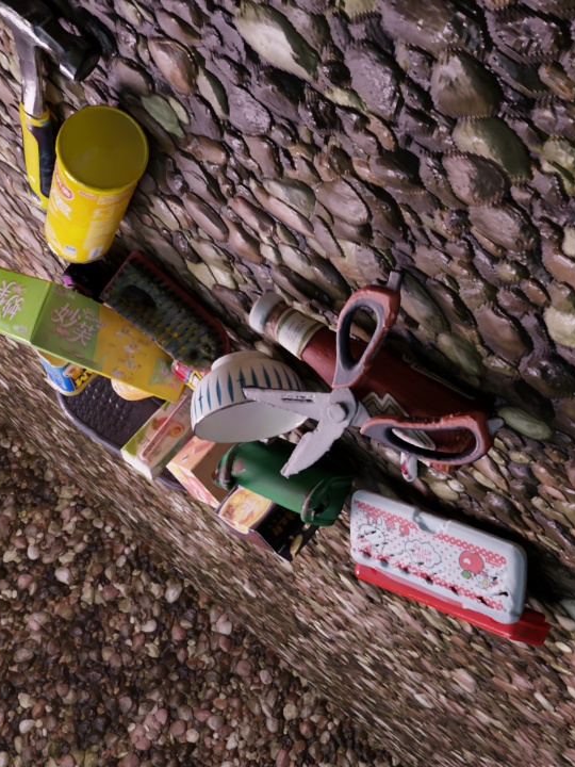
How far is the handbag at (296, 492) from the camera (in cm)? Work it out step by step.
Edges: (226, 453), (344, 505)
Physical size ≈ 13.8 cm
Size in the image = √((344 − 226)² + (505 − 453)²) = 129 px
Focal length ≈ 980 px
Distance from the camera = focal length × physical size / size in the image = 980 × 13.8 / 129 = 104.8 cm
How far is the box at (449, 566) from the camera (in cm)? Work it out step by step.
Edges: (350, 539), (545, 618)
Physical size ≈ 20.8 cm
Size in the image = √((545 − 350)² + (618 − 539)²) = 210 px
Distance from the camera = focal length × physical size / size in the image = 980 × 20.8 / 210 = 97.1 cm
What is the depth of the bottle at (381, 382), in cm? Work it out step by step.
Edges: (244, 394), (465, 396)
Physical size ≈ 17.3 cm
Size in the image = √((465 − 244)² + (396 − 394)²) = 221 px
Distance from the camera = focal length × physical size / size in the image = 980 × 17.3 / 221 = 76.7 cm
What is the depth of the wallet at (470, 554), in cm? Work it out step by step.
Edges: (405, 540), (526, 584)
Physical size ≈ 13.0 cm
Size in the image = √((526 − 405)² + (584 − 540)²) = 129 px
Distance from the camera = focal length × physical size / size in the image = 980 × 13.0 / 129 = 98.8 cm
